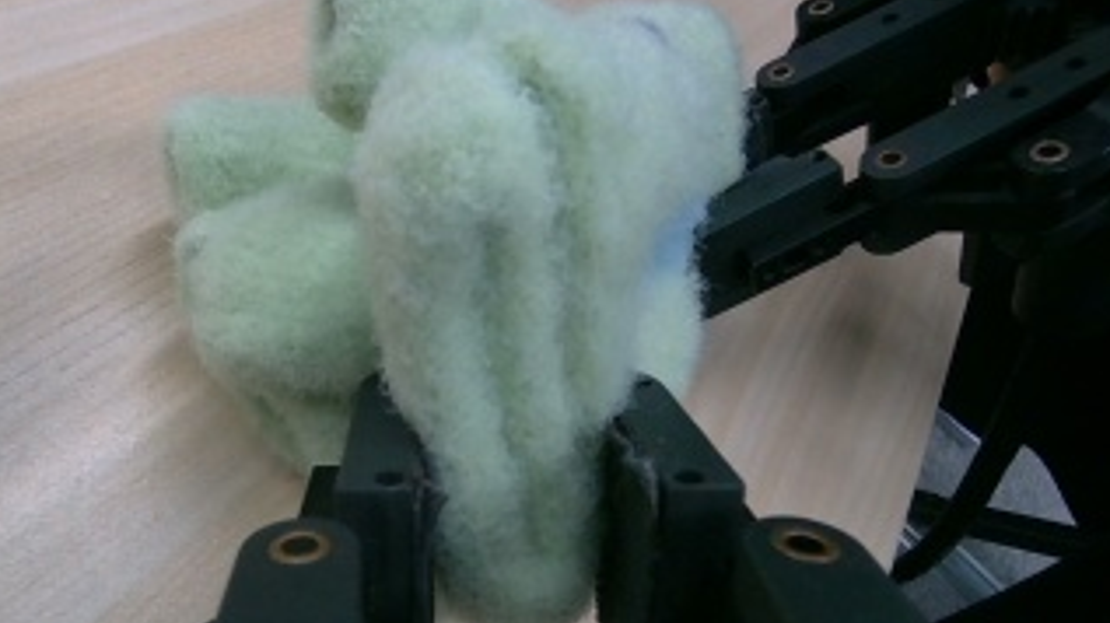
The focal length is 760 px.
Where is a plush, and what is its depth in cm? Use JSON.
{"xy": [442, 211], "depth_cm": 7.2}
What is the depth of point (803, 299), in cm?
21.0
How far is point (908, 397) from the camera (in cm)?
21.0
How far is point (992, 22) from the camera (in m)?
0.155
